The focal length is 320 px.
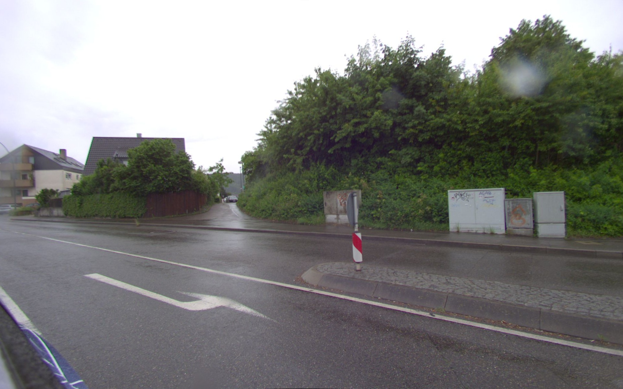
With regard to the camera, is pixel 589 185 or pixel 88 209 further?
pixel 88 209

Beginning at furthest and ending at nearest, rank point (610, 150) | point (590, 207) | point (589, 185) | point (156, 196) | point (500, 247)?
point (156, 196) → point (610, 150) → point (589, 185) → point (590, 207) → point (500, 247)

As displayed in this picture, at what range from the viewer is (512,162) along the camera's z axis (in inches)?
562

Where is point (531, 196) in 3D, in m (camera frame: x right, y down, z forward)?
(8.18, 0.11, 11.78)

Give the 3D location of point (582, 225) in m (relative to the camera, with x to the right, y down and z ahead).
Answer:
(9.04, 1.01, 10.61)

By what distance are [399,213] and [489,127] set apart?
550cm

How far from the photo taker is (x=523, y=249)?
8691 mm

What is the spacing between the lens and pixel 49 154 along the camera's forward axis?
61.0m

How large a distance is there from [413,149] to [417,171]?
1.06 meters

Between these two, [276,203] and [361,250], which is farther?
[276,203]

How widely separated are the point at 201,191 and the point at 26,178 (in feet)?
163

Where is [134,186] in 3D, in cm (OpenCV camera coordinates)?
(-1165, -43, 2187)

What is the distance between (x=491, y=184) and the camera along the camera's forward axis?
13355 millimetres

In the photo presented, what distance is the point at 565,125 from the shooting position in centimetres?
1258

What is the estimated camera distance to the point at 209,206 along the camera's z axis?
31927mm

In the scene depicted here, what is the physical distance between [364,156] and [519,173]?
746 cm

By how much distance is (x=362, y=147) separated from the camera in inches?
696

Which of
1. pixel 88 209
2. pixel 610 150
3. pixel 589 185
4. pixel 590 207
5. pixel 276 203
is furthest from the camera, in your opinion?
pixel 88 209

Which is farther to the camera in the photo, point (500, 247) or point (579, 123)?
point (579, 123)

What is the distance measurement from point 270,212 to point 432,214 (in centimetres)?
896

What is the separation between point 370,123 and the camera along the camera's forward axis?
15928 millimetres

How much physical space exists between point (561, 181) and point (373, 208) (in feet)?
23.1

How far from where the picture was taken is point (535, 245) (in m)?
8.67
